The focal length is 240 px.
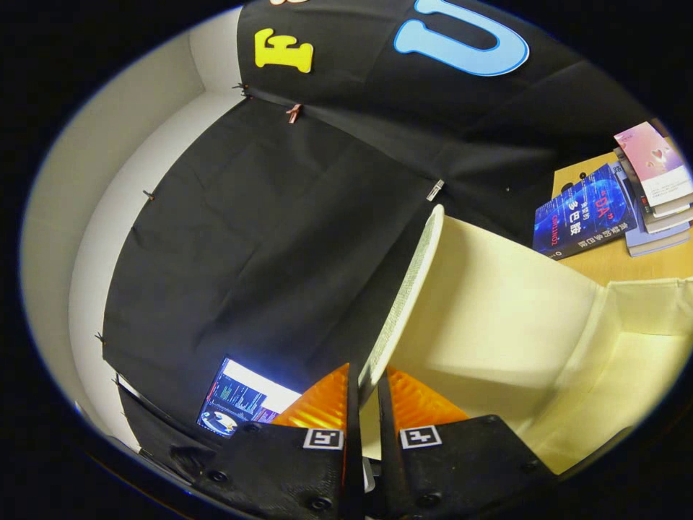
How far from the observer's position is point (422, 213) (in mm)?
820

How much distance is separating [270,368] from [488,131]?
3.833 feet

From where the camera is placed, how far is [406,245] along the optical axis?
0.81 meters

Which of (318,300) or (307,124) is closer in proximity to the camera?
(318,300)

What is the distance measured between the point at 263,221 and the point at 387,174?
505 millimetres

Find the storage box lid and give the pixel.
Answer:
[405, 289]

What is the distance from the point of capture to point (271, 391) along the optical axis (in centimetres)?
61.2

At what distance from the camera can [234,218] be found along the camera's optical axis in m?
0.83

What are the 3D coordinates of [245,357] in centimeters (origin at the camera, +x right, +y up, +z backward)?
(-38.0, -39.9, -74.4)

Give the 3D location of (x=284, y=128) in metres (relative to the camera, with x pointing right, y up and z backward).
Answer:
(-0.291, 0.678, -0.886)

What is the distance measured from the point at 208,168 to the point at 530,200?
132.2 cm

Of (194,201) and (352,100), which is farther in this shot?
(194,201)

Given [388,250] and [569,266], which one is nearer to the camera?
[569,266]

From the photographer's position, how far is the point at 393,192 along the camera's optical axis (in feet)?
2.74

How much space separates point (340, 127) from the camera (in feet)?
2.83

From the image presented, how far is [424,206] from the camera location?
82.3 cm

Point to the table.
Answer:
[621,263]

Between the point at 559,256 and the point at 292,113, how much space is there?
1.18 meters

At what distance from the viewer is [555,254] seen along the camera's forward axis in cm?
34.7
